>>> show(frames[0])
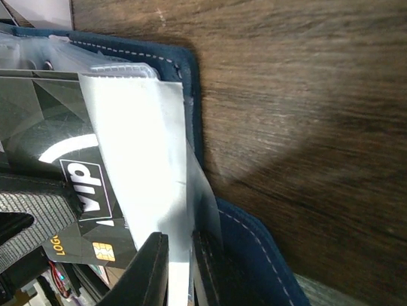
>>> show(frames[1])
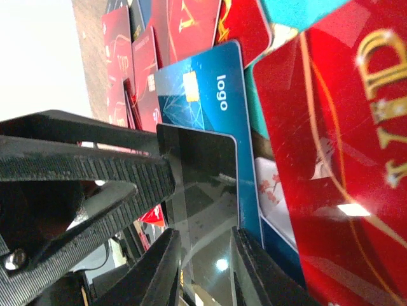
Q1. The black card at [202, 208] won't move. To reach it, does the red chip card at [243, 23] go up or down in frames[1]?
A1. down

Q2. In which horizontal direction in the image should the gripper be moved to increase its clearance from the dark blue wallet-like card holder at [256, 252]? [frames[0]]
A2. left

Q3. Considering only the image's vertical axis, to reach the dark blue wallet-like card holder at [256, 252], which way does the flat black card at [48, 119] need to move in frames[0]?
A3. down

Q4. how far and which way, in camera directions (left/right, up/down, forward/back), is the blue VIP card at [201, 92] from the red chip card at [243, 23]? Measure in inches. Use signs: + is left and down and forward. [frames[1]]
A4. (+0.5, +0.6, +0.9)

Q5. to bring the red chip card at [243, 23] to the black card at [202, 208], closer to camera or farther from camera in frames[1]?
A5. farther

